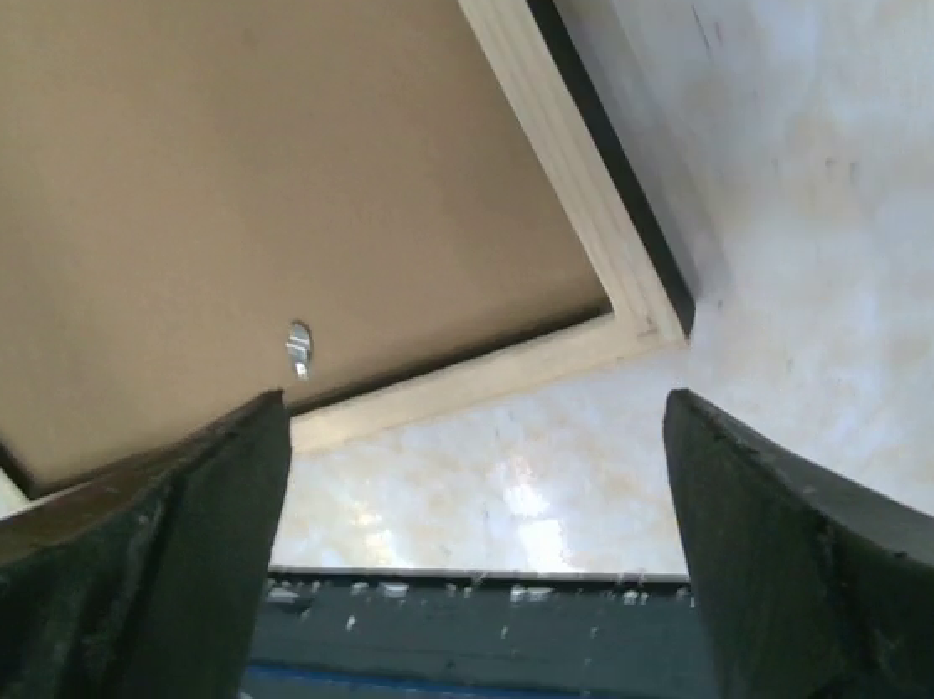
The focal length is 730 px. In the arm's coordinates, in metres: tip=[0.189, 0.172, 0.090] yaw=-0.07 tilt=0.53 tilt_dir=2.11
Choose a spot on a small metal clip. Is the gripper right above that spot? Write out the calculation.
Small metal clip: pixel (300, 339)
Where the gripper would land: (561, 270)
Error right in the picture ≈ -0.092 m
Error up in the picture ≈ -0.040 m
Picture right, in the arm's axes = (cos(yaw), sin(yaw)) = (cos(-0.07), sin(-0.07)) = (0.998, -0.070)
Picture up, in the arm's axes = (-sin(yaw), cos(yaw)) = (0.070, 0.998)
Move = error right × picture right + error up × picture up = -0.092 × (0.998, -0.070) + (-0.040) × (0.070, 0.998) = (-0.095, -0.033) m
Target = tip + move = (0.189, 0.172) + (-0.095, -0.033) = (0.094, 0.139) m
Distance to move = √((-0.095)² + (-0.033)²) = 0.101 m
Lined up (within 0.02 m)? 0.101 ≥ 0.02, so no
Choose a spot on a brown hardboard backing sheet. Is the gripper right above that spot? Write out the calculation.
Brown hardboard backing sheet: pixel (158, 141)
Where the gripper would land: (561, 270)
Error right in the picture ≈ -0.134 m
Error up in the picture ≈ 0.028 m
Picture right, in the arm's axes = (cos(yaw), sin(yaw)) = (cos(-0.07), sin(-0.07)) = (0.998, -0.070)
Picture up, in the arm's axes = (-sin(yaw), cos(yaw)) = (0.070, 0.998)
Move = error right × picture right + error up × picture up = -0.134 × (0.998, -0.070) + 0.028 × (0.070, 0.998) = (-0.132, 0.037) m
Target = tip + move = (0.189, 0.172) + (-0.132, 0.037) = (0.057, 0.209) m
Distance to move = √((-0.132)² + 0.037²) = 0.137 m
Lined up (within 0.02 m)? 0.137 ≥ 0.02, so no
